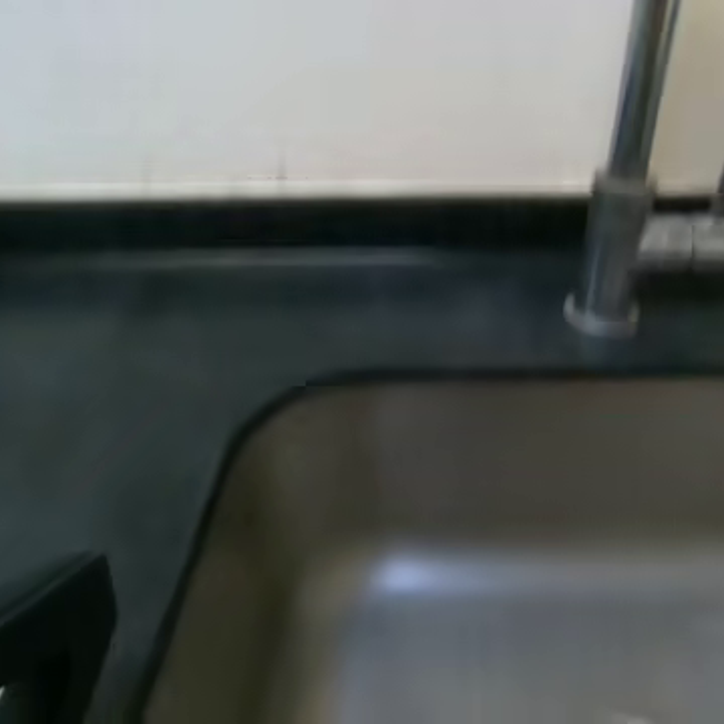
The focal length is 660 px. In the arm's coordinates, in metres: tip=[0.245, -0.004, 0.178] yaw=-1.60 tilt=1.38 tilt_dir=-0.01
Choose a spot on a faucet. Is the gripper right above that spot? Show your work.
Faucet: pixel (638, 240)
Spot straight below the gripper: below the picture
Error right in the picture ≈ 0.114 m
Error up in the picture ≈ 0.310 m
Picture right, in the arm's axes = (cos(yaw), sin(yaw)) = (cos(-1.60), sin(-1.60)) = (-0.029, -1.000)
Picture up, in the arm's axes = (-sin(yaw), cos(yaw)) = (1.000, -0.029)
Move = error right × picture right + error up × picture up = 0.114 × (-0.029, -1.000) + 0.310 × (1.000, -0.029) = (0.307, -0.123) m
New position = tip + move = (0.245, -0.004) + (0.307, -0.123) = (0.552, -0.127) m
Length of the move = √(0.307² + (-0.123)²) = 0.331 m
Lined up (within 0.02 m)? 0.331 ≥ 0.02, so no
